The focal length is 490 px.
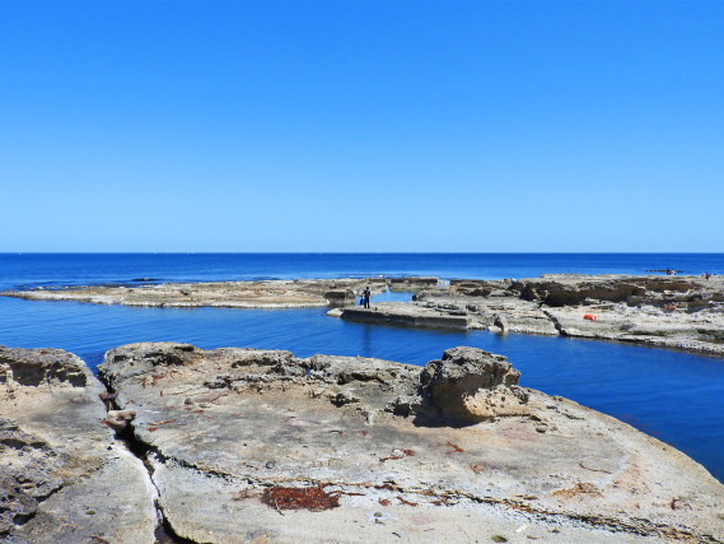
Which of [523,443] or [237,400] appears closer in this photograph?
[523,443]

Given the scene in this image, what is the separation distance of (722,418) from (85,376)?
20142mm

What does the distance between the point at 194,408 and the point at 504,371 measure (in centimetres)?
863

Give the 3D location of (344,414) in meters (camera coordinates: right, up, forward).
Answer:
(-0.49, -3.89, 13.43)

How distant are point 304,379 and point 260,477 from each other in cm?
657

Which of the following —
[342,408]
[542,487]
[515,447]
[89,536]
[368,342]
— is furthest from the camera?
[368,342]

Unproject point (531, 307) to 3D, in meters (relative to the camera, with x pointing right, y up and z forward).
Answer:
(13.69, -2.91, 40.29)

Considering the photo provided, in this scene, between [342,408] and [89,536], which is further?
[342,408]

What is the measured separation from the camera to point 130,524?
8045 mm

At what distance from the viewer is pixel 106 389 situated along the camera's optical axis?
16212 millimetres

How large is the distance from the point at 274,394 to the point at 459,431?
19.0 feet

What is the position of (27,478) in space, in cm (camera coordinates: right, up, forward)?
(-588, -363, 851)

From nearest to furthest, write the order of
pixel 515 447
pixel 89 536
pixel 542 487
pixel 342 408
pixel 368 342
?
pixel 89 536, pixel 542 487, pixel 515 447, pixel 342 408, pixel 368 342

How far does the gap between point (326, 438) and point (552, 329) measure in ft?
79.0

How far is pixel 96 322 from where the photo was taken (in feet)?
110

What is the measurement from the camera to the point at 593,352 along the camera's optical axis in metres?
25.7

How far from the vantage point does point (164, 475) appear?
967cm

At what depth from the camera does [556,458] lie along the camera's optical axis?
35.6ft

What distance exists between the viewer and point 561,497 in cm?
912

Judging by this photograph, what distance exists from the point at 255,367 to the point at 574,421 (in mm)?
10403

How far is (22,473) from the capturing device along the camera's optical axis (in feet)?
28.0

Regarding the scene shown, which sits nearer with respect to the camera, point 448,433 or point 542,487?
point 542,487

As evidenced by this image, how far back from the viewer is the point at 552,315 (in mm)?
35756
